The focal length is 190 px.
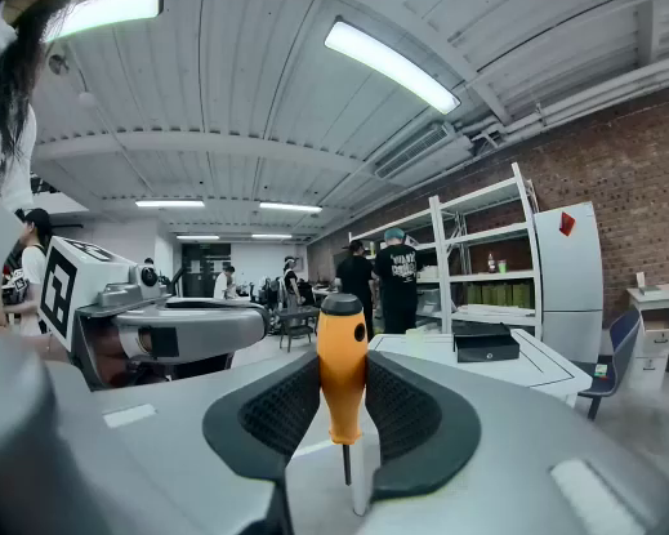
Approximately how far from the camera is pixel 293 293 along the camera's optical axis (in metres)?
3.35

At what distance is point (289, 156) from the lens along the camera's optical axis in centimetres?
229.2

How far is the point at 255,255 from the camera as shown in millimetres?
5786

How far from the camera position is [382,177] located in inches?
108.18

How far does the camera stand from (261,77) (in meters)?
1.24

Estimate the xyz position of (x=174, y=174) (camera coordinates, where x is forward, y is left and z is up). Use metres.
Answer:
(2.485, 2.650, 1.463)

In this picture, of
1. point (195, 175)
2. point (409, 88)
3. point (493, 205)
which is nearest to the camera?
point (409, 88)

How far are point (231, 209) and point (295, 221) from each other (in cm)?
193.0

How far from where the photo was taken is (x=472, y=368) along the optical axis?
57.2 cm

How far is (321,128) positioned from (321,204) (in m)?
2.35

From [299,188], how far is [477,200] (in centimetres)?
309.9

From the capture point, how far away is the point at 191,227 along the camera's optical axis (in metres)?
4.91

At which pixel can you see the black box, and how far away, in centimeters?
[486, 340], 67.0 centimeters

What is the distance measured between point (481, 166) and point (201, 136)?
3.61 meters

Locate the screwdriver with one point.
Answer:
(342,364)

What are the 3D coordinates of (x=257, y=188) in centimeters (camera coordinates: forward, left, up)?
(346.7, 151.7, 150.6)

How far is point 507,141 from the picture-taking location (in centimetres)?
147.6

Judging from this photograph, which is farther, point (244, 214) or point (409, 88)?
point (244, 214)
